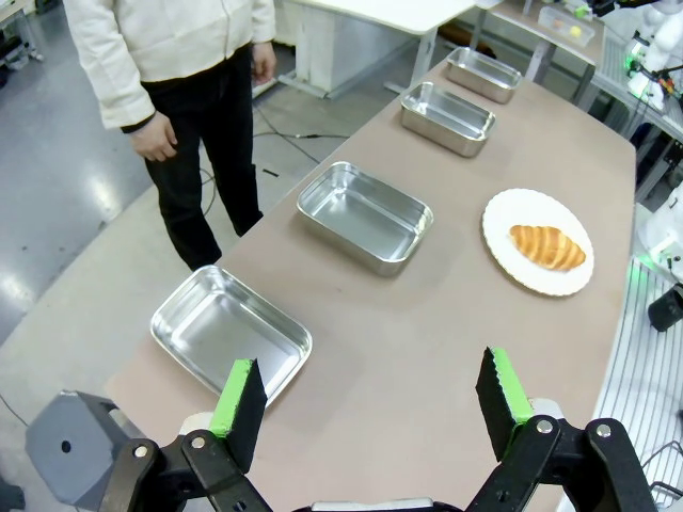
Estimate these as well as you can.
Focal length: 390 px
(1) How distant is the spot at pixel (156, 296) from the spot at pixel (147, 368), in cm?
Solution: It comes to 115.5 centimetres.
(2) How distant is the spot at pixel (40, 161) from the spot at pixel (639, 389), in cm?
Solution: It comes to 296.8 centimetres.
(3) How distant is the spot at pixel (663, 288) from the spot at pixel (414, 416), in cm?
Solution: It comes to 83.2 centimetres.
(4) closer to camera: the spot at pixel (639, 389) or the spot at pixel (40, 161)?
Solution: The closer one is the spot at pixel (639, 389).
(5) Please tell me the depth of the spot at pixel (637, 335) as seen from the camera. In cm, please.
Solution: The camera is 69.5 centimetres from the spot at pixel (637, 335).
(6) distance camera the spot at pixel (663, 288)
In cm, please.
Solution: Estimated at 77.0 centimetres.
